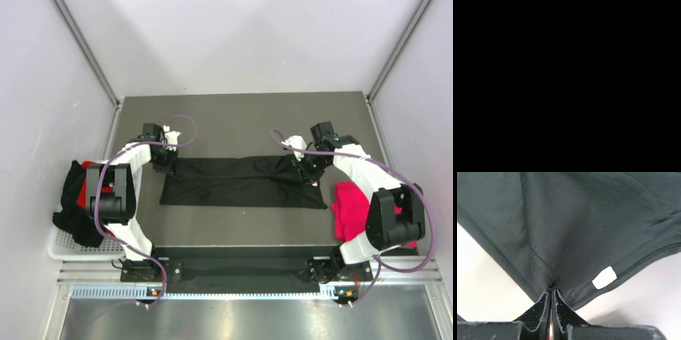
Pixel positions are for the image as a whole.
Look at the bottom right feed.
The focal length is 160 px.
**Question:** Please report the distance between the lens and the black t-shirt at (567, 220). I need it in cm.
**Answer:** The depth is 17.7 centimetres.

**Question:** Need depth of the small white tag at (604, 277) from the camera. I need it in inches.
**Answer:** 8.5 inches or so.

